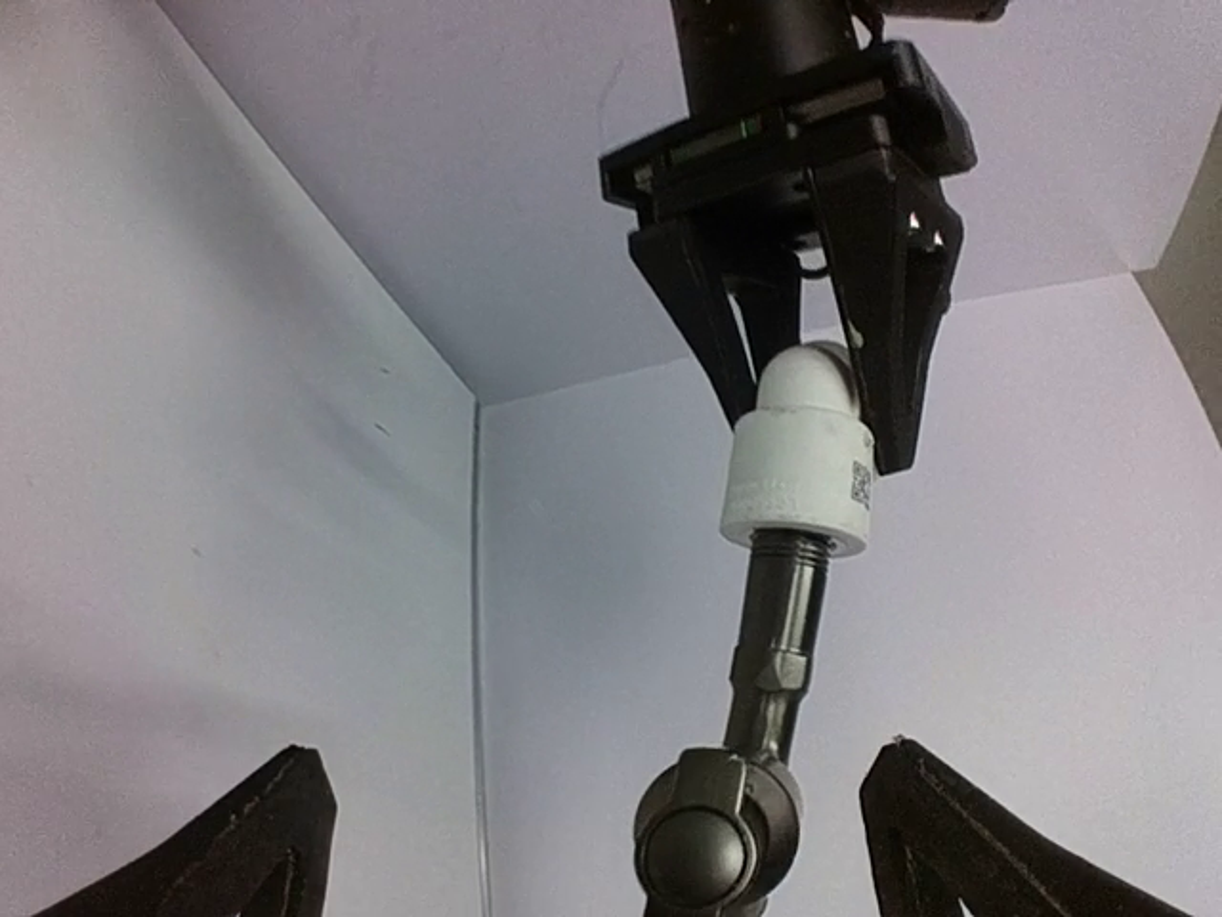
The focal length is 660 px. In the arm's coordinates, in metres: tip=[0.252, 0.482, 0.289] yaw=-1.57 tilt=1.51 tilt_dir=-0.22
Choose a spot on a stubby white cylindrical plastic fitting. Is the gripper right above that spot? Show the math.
Stubby white cylindrical plastic fitting: pixel (804, 449)
Spot straight below the gripper: left of the picture
Offset right in the picture: about 0.005 m
Offset up in the picture: about 0.074 m
Picture right, in the arm's axes = (cos(yaw), sin(yaw)) = (cos(-1.57), sin(-1.57)) = (0.001, -1.000)
Picture up, in the arm's axes = (-sin(yaw), cos(yaw)) = (1.000, 0.001)
Move = offset right * picture right + offset up * picture up = 0.005 * (0.001, -1.000) + 0.074 * (1.000, 0.001) = (0.074, -0.005) m
Goal = tip + move = (0.252, 0.482) + (0.074, -0.005) = (0.326, 0.477) m
Length of the move = sqrt(0.074^2 + (-0.005)^2) = 0.074 m
Lined up (within 0.02 m)? 0.074 >= 0.02, so no
